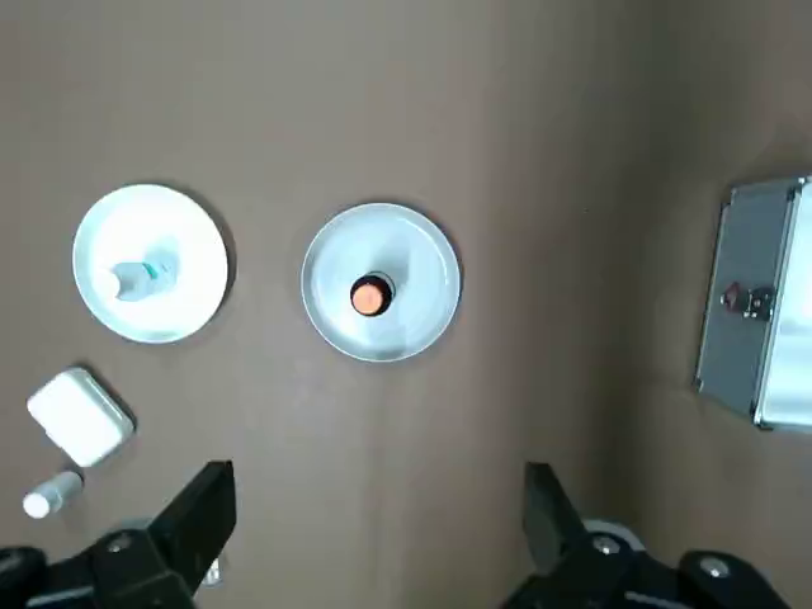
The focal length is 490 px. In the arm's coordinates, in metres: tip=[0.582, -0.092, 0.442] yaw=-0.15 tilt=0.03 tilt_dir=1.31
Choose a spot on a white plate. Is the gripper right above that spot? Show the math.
White plate: at (390, 240)
Where the gripper would land: (406, 316)
Gap right in the image ≈ -0.019 m
Gap up in the image ≈ 0.091 m
Image right, in the arm's axes = (cos(yaw), sin(yaw)) = (cos(-0.15), sin(-0.15)) = (0.989, -0.149)
Image up, in the arm's axes = (-sin(yaw), cos(yaw)) = (0.149, 0.989)
Move = gap right * image right + gap up * image up = -0.019 * (0.989, -0.149) + 0.091 * (0.149, 0.989) = (-0.005, 0.093) m
New position = tip + move = (0.582, -0.092) + (-0.005, 0.093) = (0.577, 0.001) m
Distance to move = sqrt((-0.005)^2 + 0.093^2) = 0.093 m
Lined up (within 0.02 m)? 0.093 >= 0.02, so no
